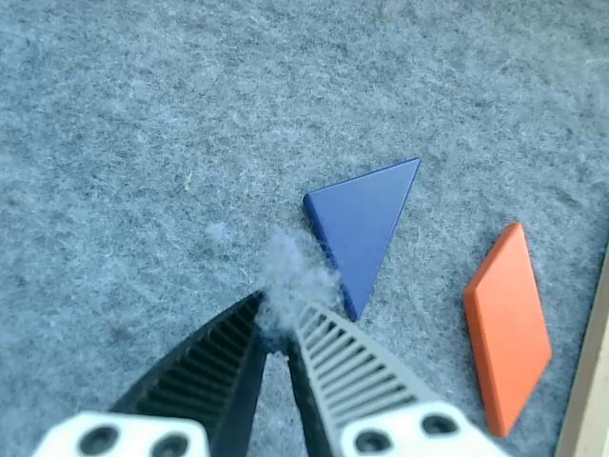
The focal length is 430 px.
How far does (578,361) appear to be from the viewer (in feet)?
0.504

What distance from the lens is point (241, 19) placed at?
16.8cm

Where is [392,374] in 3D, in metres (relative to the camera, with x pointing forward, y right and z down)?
(0.088, 0.018, 0.030)

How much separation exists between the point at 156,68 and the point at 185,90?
1.4 centimetres

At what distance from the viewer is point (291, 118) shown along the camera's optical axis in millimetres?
160

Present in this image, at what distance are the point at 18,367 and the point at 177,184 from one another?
2.89 inches

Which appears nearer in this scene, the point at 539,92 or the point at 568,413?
the point at 568,413

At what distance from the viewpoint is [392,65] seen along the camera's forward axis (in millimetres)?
172

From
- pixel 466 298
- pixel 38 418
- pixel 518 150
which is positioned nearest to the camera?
pixel 38 418

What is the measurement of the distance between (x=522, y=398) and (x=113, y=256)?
0.461 feet

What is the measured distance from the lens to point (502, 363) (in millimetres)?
141

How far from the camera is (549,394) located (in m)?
0.149

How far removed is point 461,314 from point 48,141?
154 millimetres

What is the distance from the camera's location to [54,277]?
0.446 ft

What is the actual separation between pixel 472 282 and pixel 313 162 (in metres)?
0.070

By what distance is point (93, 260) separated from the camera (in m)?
0.139

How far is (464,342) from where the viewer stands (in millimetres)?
149

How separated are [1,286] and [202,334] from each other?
0.077 m

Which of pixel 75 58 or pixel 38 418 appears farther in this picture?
pixel 75 58

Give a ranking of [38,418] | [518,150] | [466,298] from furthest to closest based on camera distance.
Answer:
[518,150] → [466,298] → [38,418]

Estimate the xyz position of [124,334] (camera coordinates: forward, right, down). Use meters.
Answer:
(0.135, -0.056, 0.033)

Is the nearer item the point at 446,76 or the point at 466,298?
the point at 466,298

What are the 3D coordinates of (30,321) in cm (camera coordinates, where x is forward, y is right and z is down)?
(13.2, -8.4, 2.8)
